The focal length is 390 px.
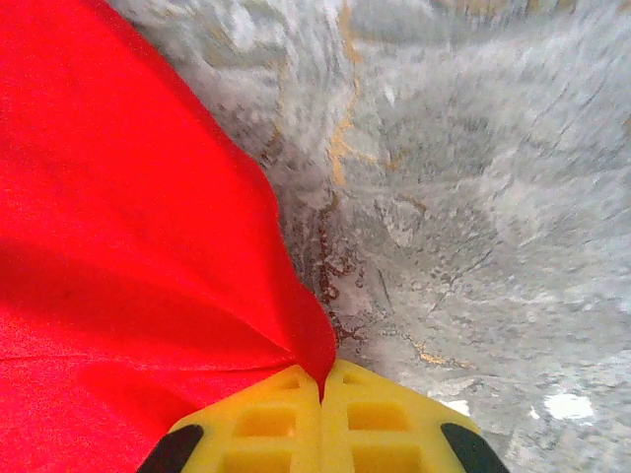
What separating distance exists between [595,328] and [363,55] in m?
0.093

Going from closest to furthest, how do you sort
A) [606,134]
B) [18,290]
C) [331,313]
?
[606,134]
[331,313]
[18,290]

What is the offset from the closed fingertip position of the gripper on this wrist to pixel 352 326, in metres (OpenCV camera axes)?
(0.010, -0.008, 0.025)

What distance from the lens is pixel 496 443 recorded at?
4.53 inches

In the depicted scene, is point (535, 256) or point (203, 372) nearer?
point (535, 256)

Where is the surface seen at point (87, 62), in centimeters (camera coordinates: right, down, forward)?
(-6.9, -5.3, 11.5)

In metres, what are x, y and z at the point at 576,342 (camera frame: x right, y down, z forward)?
(0.069, 0.028, 0.102)

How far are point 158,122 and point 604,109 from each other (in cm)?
11.7

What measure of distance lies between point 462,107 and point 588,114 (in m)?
0.028

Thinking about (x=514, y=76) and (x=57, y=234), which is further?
(x=57, y=234)

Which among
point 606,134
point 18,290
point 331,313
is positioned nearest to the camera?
point 606,134

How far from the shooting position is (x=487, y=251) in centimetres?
10.2

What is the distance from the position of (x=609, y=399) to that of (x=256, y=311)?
0.332 feet

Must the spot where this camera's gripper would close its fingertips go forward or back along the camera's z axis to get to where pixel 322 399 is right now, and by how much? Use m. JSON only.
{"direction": "back", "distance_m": 0.021}

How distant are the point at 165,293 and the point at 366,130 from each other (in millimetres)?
85

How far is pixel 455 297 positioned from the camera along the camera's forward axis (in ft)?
0.352

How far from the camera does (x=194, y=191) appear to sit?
0.385ft

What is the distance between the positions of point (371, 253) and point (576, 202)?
0.053 meters

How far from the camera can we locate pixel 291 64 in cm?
10.4

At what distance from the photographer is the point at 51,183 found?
0.427 ft

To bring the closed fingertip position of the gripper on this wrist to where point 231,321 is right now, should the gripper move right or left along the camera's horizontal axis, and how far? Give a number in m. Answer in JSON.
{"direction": "left", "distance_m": 0.029}

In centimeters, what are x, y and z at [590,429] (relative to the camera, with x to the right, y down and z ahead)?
(7.6, 5.4, 10.7)

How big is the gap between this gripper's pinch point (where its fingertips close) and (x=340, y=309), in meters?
0.028

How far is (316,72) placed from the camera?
10.2cm

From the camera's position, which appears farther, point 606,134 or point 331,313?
point 331,313

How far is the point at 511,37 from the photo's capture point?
0.292 feet

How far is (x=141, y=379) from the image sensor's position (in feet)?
0.457
